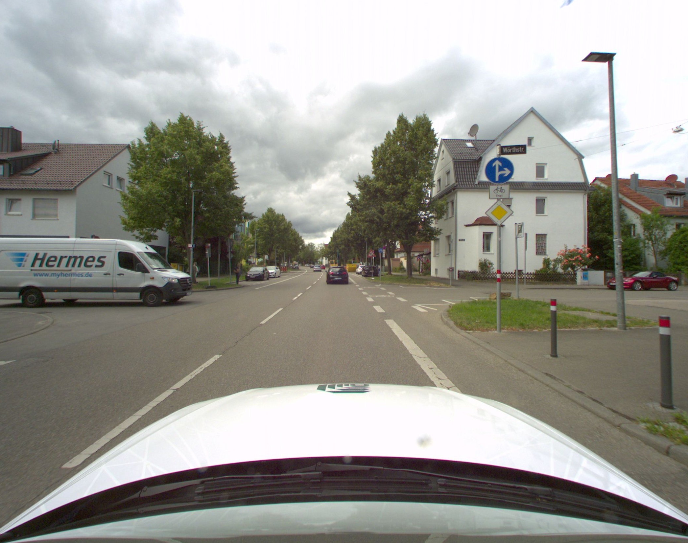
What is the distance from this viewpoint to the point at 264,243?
46810 millimetres

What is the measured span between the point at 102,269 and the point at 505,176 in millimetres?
13682

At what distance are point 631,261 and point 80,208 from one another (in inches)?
1773

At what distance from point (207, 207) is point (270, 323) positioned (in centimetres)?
1558

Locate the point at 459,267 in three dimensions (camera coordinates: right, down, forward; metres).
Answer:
(9.53, -0.35, 26.60)

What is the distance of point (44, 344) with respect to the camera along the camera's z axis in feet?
20.7

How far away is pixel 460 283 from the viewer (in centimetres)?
2370

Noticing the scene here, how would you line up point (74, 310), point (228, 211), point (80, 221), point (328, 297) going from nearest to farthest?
1. point (74, 310)
2. point (328, 297)
3. point (228, 211)
4. point (80, 221)

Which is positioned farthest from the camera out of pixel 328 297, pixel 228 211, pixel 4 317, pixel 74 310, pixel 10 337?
pixel 228 211

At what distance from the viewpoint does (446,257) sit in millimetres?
29174

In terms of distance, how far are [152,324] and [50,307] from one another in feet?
23.7

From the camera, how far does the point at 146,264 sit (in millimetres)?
12105

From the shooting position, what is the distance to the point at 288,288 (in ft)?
68.1

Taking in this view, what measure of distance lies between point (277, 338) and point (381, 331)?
235cm

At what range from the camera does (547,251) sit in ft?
88.1

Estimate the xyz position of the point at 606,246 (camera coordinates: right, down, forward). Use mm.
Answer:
(24625, -2340, 30336)

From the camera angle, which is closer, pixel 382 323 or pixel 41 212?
pixel 382 323

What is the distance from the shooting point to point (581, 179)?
26584 millimetres

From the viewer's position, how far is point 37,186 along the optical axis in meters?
21.3

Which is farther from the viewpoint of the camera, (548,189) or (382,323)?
(548,189)

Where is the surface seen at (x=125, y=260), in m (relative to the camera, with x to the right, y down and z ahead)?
(-8.78, -0.43, 12.67)

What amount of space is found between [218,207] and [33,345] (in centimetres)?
1602

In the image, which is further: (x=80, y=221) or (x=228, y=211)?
(x=80, y=221)
